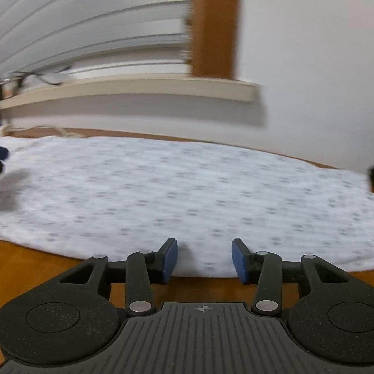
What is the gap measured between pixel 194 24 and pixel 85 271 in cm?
35.4

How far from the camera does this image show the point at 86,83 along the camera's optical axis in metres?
0.347

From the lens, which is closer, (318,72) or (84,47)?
(318,72)

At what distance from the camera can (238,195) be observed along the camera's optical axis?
22.4cm

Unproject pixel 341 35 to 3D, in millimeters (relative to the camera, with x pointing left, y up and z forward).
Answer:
(-236, 248, 209)

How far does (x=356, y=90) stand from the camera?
0.807 ft

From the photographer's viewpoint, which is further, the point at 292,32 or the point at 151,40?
the point at 151,40

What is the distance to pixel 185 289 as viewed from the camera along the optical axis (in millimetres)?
126

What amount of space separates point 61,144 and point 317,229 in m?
0.397

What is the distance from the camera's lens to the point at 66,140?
343 mm

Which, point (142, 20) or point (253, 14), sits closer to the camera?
point (253, 14)

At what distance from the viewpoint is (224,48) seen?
280mm

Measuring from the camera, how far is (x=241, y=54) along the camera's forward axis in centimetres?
28.8

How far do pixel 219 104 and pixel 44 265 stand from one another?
33.3 cm

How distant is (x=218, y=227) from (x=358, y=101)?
12.77 inches

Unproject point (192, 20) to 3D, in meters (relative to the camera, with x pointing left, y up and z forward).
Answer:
(-0.003, 0.265, 0.268)

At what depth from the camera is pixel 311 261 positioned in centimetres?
7.9
